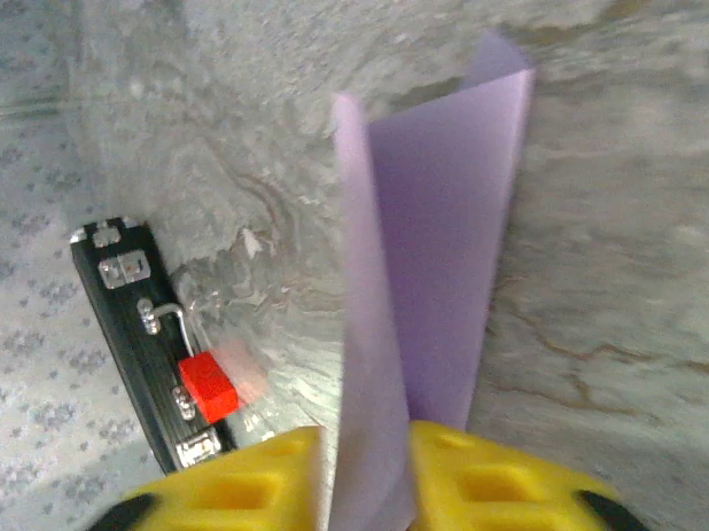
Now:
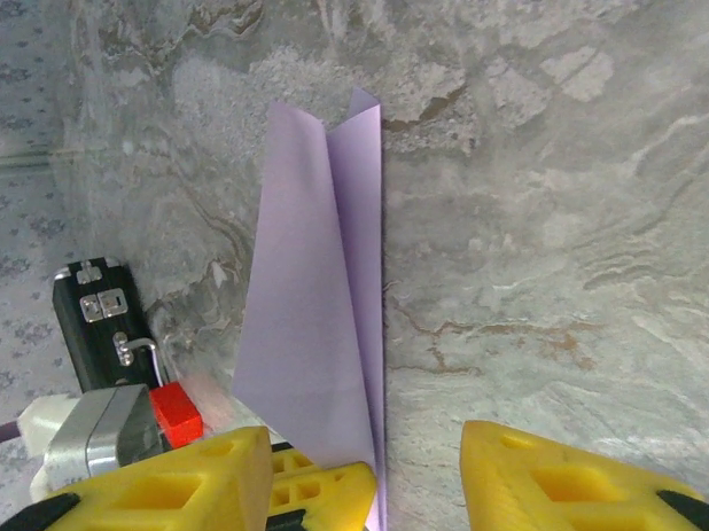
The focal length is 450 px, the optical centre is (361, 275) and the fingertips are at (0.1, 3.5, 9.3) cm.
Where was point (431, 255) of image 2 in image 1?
[590, 245]
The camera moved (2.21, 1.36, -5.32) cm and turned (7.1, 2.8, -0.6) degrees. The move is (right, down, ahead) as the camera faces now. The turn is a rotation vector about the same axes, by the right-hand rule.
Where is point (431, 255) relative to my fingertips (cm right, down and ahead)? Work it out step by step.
Same point in image 1: (590, 245)
Lens distortion: small
Without the rotation = (590, 245) rotated by (-7.1, -2.8, 0.6) degrees = (563, 303)
Parallax in x = 563 - 431 = 132 px
Pixels from centre = 563 - 361 = 202 px
Depth = (focal length × move right - pixels from centre × move ahead) / parallax = (450 × 2.21 - 202 × (-5.32)) / 132 = (994.5 - (-1074.64)) / 132 = 2069.14 / 132 = 15.7 cm
Right of the camera = (x - centre x) × depth / focal length = (431 - 361) × 15.7 / 450 = 2.4 cm
Down from the camera = (y - centre y) × depth / focal length = (255 - 275) × 15.7 / 450 = -0.7 cm
From the fingertips = (right, down, depth) - fingertips = (2.4, -0.7, 15.7) - (0.1, 3.5, 9.3) = (2.3, -4.2, 6.4) cm
Between the fingers? no
